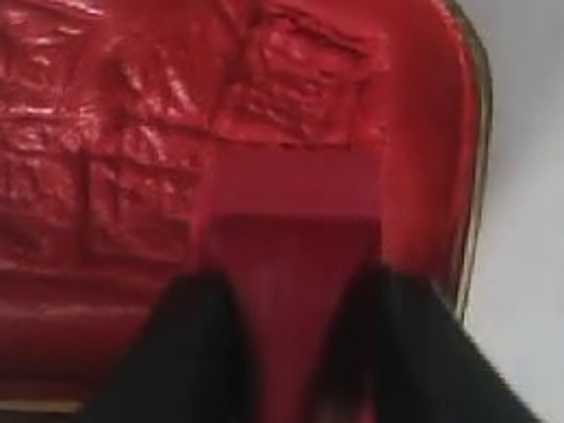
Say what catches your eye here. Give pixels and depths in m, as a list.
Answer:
- red stamp (293,222): 0.113 m

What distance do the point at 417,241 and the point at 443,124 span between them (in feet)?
0.070

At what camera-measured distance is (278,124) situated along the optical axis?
0.590 ft

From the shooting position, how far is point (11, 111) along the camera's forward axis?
17.7 centimetres

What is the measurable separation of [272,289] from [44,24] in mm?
83

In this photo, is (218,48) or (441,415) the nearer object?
(441,415)

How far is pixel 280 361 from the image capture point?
0.327ft

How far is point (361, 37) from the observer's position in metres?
0.176

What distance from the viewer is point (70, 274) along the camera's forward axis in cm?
18.6

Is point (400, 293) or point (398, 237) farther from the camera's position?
point (398, 237)

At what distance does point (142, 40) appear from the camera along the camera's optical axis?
174mm

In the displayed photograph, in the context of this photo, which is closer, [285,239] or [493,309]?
[285,239]

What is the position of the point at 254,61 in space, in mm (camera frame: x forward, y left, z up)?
(176, 5, 25)

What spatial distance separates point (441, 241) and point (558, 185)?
1.00 inches

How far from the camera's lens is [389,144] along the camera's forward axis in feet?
0.594

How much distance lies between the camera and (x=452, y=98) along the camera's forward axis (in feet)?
0.585

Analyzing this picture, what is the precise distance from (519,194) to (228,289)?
9.8 centimetres

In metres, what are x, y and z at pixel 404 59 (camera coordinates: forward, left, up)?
(0.176, -0.020, 0.025)
